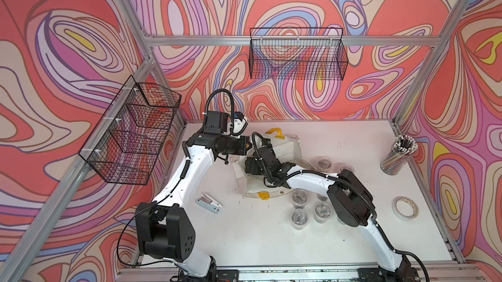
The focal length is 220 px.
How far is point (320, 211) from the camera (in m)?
0.84
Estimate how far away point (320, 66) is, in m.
1.03
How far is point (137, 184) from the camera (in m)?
0.69
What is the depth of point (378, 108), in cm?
122.1
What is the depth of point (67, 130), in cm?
59.2
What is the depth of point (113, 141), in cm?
70.6
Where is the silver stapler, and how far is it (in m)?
(207, 202), 0.905 m
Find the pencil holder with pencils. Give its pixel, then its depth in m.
(403, 145), 0.925 m
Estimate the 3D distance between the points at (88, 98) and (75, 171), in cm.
21.6
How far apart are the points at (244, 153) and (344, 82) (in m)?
0.66
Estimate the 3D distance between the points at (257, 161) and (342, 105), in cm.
63.2
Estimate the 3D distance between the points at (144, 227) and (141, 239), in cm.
3.2
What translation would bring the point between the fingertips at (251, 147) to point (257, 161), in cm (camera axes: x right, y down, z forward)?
2.7, 4.8, -7.2
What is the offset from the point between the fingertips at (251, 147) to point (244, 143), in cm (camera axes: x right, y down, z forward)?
-1.0, -1.5, -10.7
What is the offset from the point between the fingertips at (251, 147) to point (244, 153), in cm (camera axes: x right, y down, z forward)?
-1.1, 1.9, -10.9
